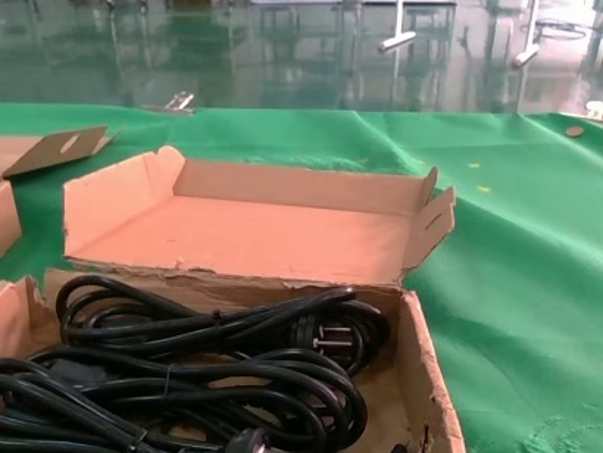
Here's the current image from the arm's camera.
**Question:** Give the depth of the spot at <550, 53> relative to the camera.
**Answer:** 3.32 m

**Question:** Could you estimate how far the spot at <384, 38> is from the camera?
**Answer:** 3.59 m

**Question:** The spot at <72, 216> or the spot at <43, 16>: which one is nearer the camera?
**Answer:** the spot at <72, 216>

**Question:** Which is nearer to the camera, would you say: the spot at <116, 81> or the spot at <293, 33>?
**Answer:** the spot at <116, 81>

